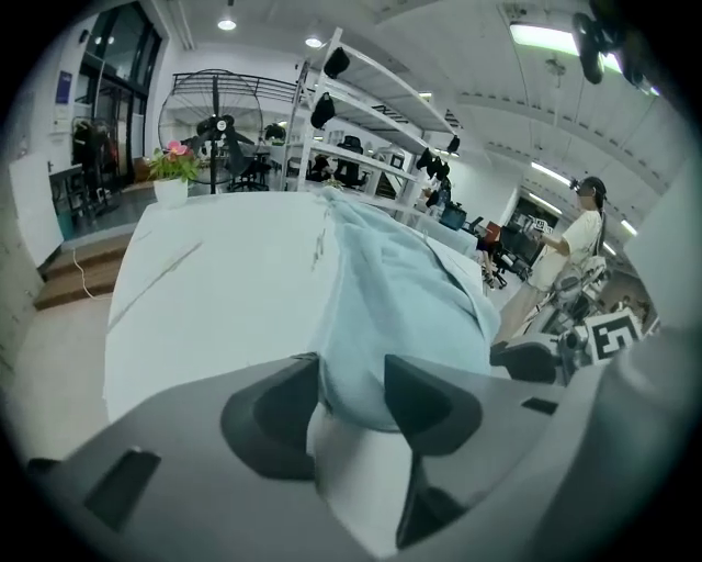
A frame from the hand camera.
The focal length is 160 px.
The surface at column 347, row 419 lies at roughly 9 cm from the camera.
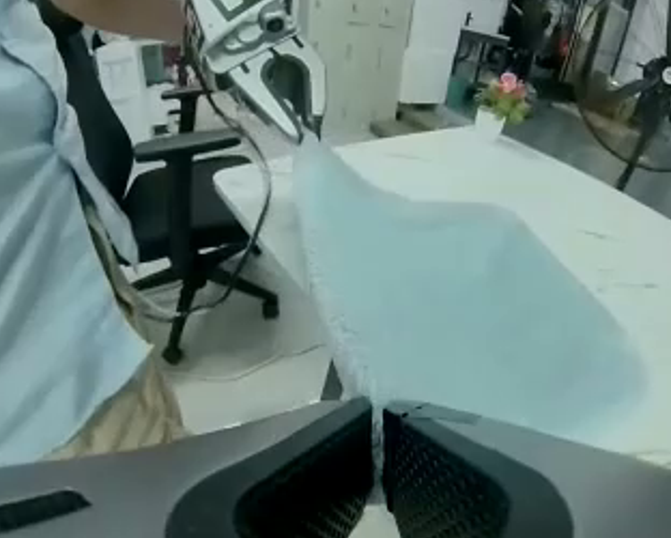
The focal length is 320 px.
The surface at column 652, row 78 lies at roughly 76 cm from the camera.
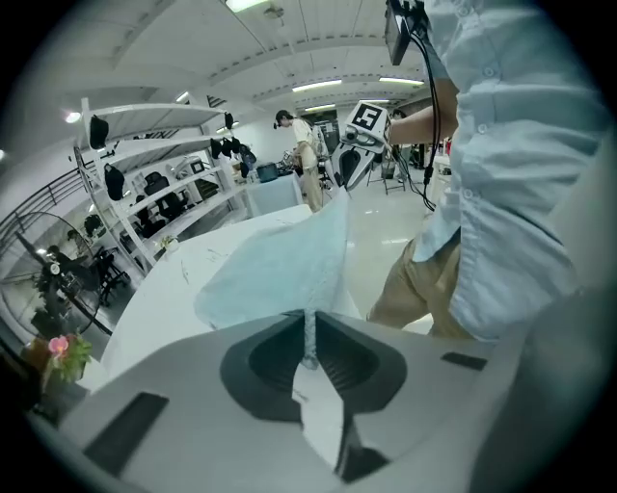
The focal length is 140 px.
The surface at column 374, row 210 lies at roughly 194 cm from the camera.
